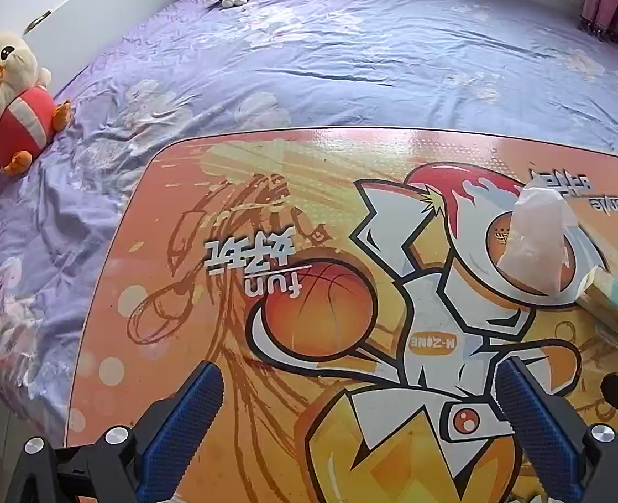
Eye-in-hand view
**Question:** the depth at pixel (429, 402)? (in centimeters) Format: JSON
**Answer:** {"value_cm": 13.7}

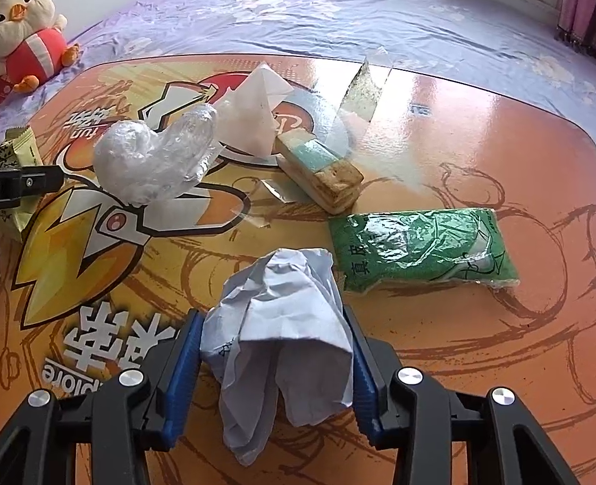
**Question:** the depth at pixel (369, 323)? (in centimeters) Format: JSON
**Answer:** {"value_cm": 12.8}

